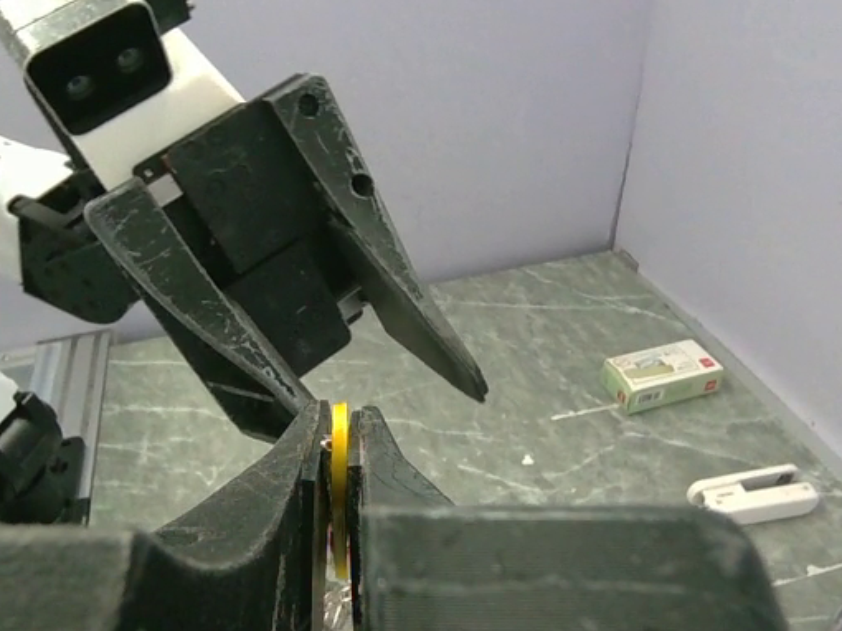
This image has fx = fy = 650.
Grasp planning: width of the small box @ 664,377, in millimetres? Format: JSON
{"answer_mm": 62}

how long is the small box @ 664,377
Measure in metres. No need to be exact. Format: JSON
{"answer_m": 0.12}

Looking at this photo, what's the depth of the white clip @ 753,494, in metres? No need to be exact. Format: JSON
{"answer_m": 0.57}

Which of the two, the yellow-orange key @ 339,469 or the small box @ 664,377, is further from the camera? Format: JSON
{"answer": "small box"}

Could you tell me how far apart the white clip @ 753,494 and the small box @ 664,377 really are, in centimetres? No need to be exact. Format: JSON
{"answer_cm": 15}

